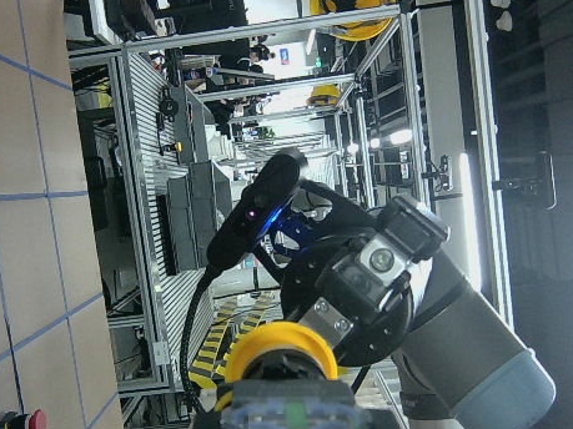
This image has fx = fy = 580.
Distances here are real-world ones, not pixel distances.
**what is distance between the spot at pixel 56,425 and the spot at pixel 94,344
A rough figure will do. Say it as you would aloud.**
twenty-six centimetres

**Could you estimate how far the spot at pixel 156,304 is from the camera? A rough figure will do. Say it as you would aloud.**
one hundred ninety-one centimetres

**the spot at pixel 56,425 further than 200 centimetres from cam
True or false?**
false

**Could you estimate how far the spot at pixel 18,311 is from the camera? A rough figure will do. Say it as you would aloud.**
ninety-one centimetres

